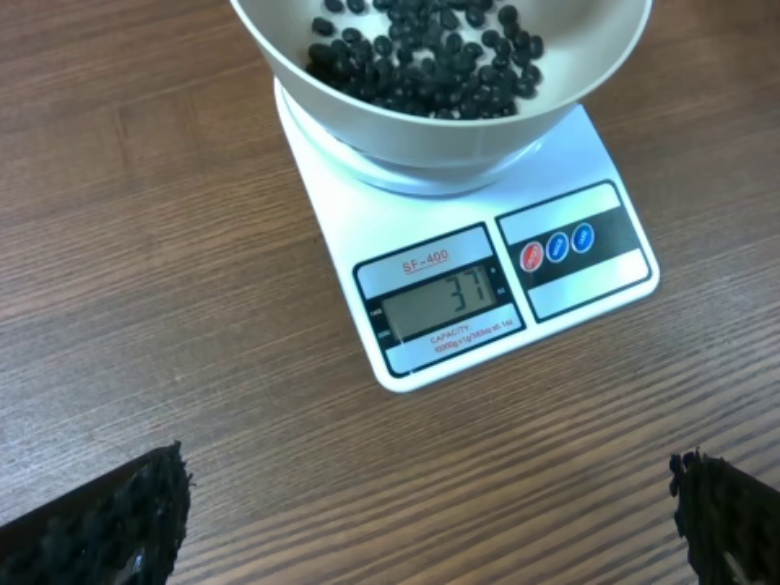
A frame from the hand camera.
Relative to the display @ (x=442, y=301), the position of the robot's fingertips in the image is lower.
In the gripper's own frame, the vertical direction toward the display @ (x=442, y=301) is down.
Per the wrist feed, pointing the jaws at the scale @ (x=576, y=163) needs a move up.
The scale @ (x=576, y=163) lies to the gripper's right.
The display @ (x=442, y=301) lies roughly 154 millimeters from the fingertips.
